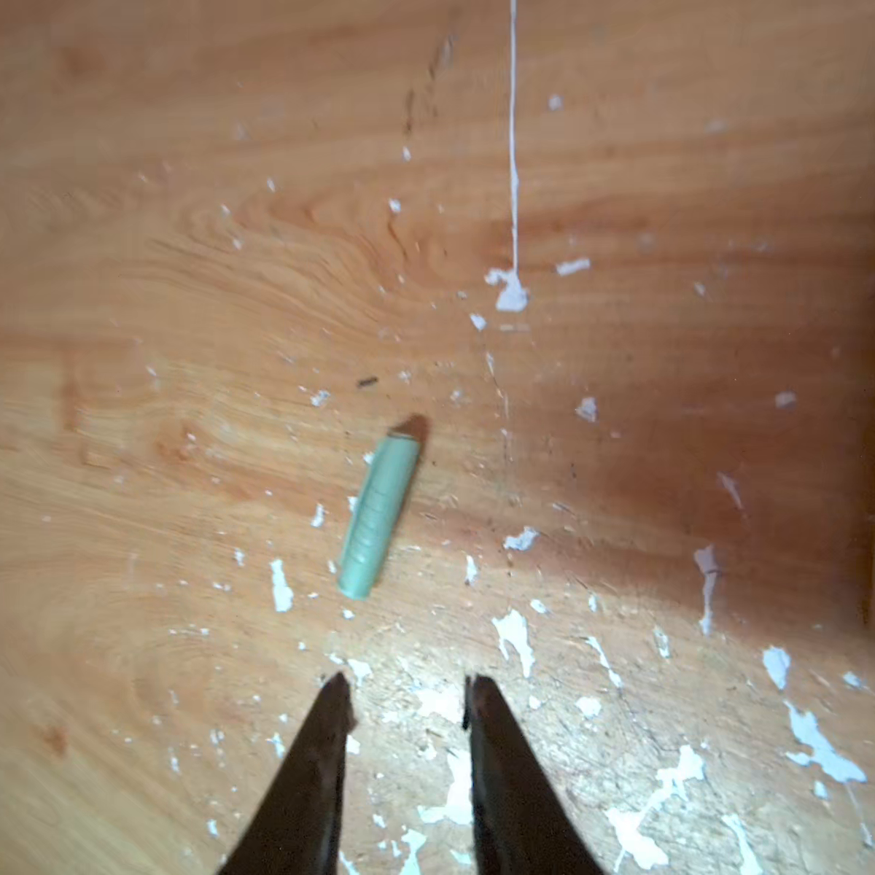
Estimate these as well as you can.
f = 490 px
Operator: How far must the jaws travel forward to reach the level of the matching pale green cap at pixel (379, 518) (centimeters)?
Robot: 7.8 centimeters or so.
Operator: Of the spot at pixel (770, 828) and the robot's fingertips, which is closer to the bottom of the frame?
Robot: The spot at pixel (770, 828) is closer to the bottom edge than the robot's fingertips.
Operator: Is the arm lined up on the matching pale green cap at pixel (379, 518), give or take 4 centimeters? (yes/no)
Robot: Yes
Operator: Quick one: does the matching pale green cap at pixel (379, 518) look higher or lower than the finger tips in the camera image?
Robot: The matching pale green cap at pixel (379, 518) is higher in the camera image.
